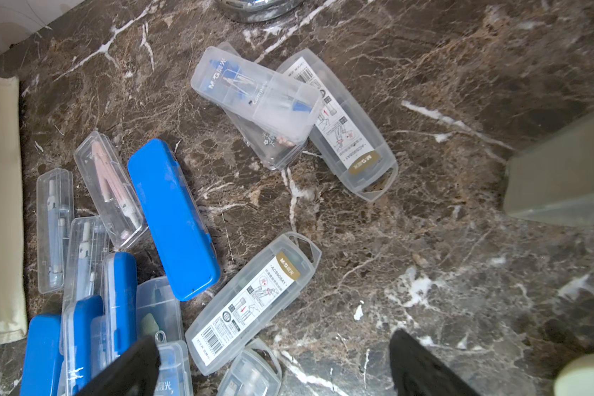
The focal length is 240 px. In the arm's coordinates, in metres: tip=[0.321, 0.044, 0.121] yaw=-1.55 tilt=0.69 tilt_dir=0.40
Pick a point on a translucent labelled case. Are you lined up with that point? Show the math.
Translucent labelled case: at (55, 181)
Spot straight below the gripper: (312, 299)
Gap right in the image ≈ -0.318 m
Gap up in the image ≈ 0.116 m
Image right, in the arm's axes = (cos(yaw), sin(yaw)) = (cos(-1.55), sin(-1.55)) = (0.021, -1.000)
Image up, in the arm's axes = (-sin(yaw), cos(yaw)) = (1.000, 0.021)
Move = gap right × image right + gap up × image up = -0.318 × (0.021, -1.000) + 0.116 × (1.000, 0.021) = (0.109, 0.320) m
Target = tip + move = (0.321, 0.044) + (0.109, 0.320) = (0.430, 0.364) m
Length of the move = √(0.109² + 0.320²) = 0.338 m
Lined up (within 0.02 m)? 0.338 ≥ 0.02, so no
